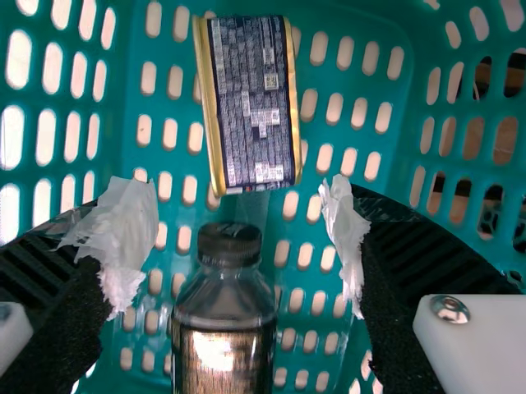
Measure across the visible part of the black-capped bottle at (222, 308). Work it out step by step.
Real size ≈ 6.0 cm
Edge pixels: (173, 308), (275, 308)
Size in the image = 275 - 173 = 102 px
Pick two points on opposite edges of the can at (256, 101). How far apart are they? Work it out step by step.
Real size ≈ 4.9 cm
Edge pixels: (203, 107), (295, 98)
Size in the image = sqrt((295 - 203)^2 + (107 - 98)^2) = 92 px
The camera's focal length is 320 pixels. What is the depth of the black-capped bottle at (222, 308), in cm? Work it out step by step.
Distance from the camera = focal length * real size / size in the image = 320 * 6.0 / 102 = 18.8 cm
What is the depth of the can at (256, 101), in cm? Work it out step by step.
Distance from the camera = focal length * real size / size in the image = 320 * 4.9 / 92 = 17.0 cm
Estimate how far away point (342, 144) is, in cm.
22.6
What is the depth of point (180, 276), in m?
0.24
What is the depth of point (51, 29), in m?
0.14
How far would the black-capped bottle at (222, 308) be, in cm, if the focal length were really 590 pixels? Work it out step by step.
Distance from the camera = focal length * real size / size in the image = 590 * 6.0 / 102 = 34.7 cm
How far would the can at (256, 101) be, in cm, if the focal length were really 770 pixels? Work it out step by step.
Distance from the camera = focal length * real size / size in the image = 770 * 4.9 / 92 = 41.0 cm
